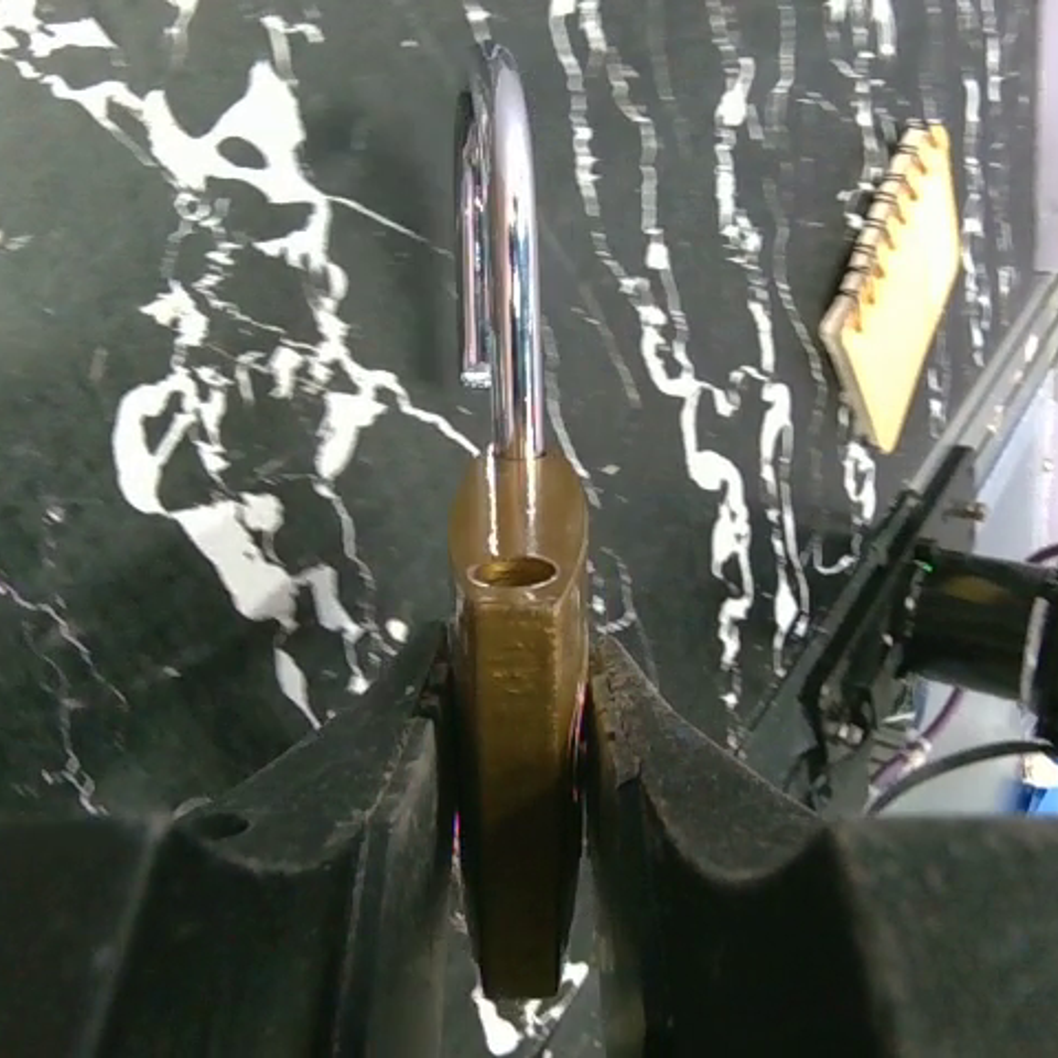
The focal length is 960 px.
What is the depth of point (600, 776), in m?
0.106
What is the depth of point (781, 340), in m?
0.317
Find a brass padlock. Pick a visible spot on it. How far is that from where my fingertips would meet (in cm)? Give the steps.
Where the fingertips would meet: pixel (520, 652), depth: about 14.9 cm
Brass padlock: pixel (516, 516), depth: about 11.7 cm
Forward = object depth - fingertip depth = 11.7 - 14.9 = -3.2 cm
Right of the fingertips: about 0.0 cm
Down from the fingertips: about -2.0 cm
Distance = sqrt(forward^2 + right^2 + down^2) = sqrt((-3.2)^2 + 0.0^2 + (-2.0)^2) = 3.8 cm
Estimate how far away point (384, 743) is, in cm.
9.7
